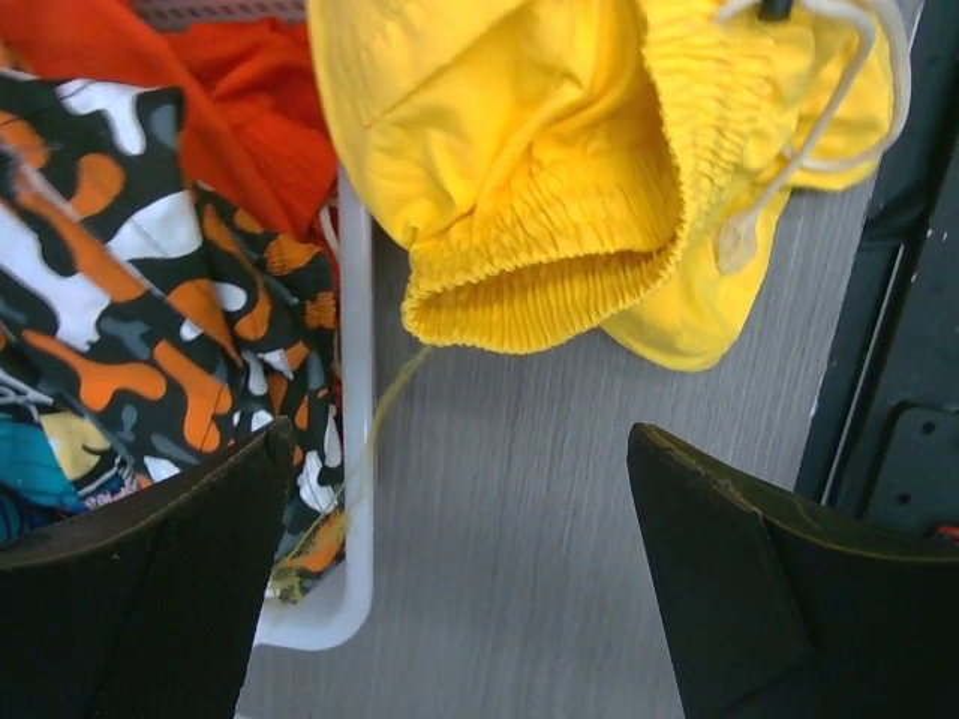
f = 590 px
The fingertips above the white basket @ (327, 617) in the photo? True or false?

true

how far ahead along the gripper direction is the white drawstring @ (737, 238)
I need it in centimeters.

14.8 cm

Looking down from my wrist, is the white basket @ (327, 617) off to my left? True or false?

true

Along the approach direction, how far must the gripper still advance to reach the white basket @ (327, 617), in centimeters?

0.6 cm

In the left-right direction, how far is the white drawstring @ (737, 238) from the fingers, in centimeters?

right 13.1 cm

